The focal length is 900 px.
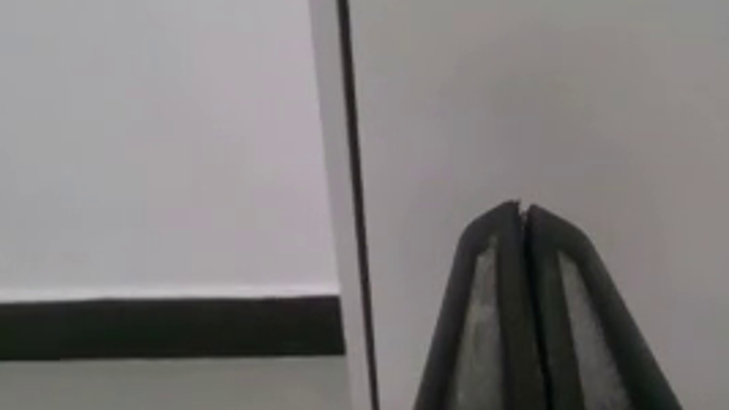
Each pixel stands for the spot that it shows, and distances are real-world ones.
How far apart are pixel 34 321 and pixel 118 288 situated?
0.301ft

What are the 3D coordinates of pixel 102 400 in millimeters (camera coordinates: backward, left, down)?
(-873, 252, 189)

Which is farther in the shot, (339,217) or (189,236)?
(189,236)

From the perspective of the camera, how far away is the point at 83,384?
888mm

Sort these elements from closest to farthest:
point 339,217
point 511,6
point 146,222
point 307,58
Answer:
point 511,6
point 339,217
point 307,58
point 146,222

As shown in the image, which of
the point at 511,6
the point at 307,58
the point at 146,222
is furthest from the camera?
the point at 146,222

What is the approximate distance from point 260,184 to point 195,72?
4.52 inches

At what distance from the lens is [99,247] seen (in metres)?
0.834

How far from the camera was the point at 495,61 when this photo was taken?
1.125 feet

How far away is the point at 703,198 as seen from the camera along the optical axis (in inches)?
15.09

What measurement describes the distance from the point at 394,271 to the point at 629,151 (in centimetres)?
11.8

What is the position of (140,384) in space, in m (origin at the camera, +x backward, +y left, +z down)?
(-0.884, 0.219, 0.176)

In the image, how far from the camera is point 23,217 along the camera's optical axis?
32.07 inches

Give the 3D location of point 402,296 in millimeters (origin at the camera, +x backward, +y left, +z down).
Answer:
(-420, -18, 43)

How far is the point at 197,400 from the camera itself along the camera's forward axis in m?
0.865

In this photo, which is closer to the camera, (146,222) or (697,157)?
(697,157)

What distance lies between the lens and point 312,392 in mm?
864

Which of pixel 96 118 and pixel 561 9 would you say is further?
pixel 96 118

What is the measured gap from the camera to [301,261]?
2.727 feet

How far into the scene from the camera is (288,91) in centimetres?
71.8

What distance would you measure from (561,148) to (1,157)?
55.9cm

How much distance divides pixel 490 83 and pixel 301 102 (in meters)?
0.388

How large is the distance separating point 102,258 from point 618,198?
57.8 centimetres
